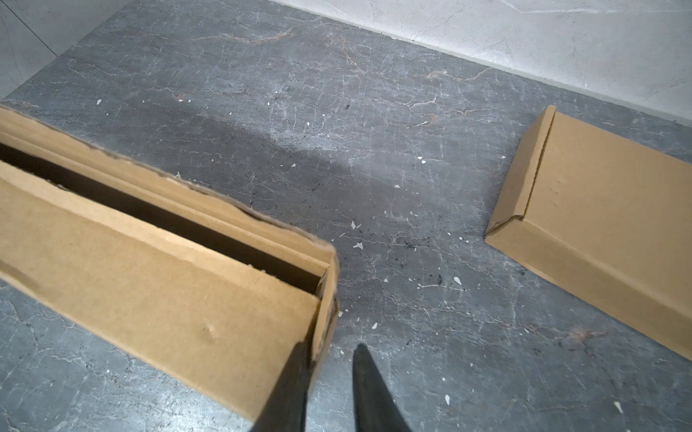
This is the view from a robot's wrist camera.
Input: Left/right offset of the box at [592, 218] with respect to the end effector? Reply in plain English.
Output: Lining my fingers up with the box at [592, 218] takes a sideways move of 25.2 cm right.
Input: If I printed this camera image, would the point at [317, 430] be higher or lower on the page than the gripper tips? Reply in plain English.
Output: The point at [317, 430] is lower in the camera image.
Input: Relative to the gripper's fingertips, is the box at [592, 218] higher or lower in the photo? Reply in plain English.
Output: In the photo, the box at [592, 218] appears higher than the gripper's fingertips.
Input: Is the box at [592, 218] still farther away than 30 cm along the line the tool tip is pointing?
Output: no
